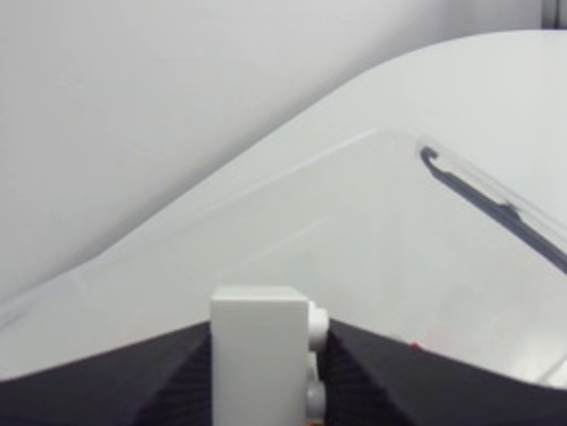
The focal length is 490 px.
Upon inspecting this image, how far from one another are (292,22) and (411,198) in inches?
16.63

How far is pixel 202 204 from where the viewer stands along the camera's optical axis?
1.829ft

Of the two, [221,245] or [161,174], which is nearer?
[221,245]

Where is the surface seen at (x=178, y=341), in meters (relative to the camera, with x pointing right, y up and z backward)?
(-0.019, -0.023, -0.083)

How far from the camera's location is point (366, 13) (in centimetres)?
72.5

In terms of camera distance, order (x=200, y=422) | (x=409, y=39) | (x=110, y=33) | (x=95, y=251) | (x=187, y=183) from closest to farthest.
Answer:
(x=200, y=422) < (x=110, y=33) < (x=95, y=251) < (x=187, y=183) < (x=409, y=39)

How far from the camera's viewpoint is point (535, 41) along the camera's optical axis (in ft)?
2.390

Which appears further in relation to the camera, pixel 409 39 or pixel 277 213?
pixel 409 39

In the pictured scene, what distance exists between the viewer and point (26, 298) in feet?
0.763

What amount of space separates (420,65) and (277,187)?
1.804ft

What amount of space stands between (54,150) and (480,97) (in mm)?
544

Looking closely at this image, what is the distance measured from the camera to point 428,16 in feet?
2.806

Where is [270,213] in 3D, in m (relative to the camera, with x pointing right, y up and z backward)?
(-0.007, 0.000, -0.270)

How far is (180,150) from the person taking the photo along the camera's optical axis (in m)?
0.578

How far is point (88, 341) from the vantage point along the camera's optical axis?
24.4cm

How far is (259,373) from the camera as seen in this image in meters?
0.095

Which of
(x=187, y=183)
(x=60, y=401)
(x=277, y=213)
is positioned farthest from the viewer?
(x=187, y=183)

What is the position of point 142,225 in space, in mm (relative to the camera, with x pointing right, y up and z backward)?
(-165, -15, -550)

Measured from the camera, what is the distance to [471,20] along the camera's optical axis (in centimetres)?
98.1

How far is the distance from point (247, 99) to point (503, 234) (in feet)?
1.461

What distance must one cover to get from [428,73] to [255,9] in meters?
0.287

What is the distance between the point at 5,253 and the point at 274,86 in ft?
1.337

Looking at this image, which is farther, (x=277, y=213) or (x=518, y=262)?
(x=277, y=213)
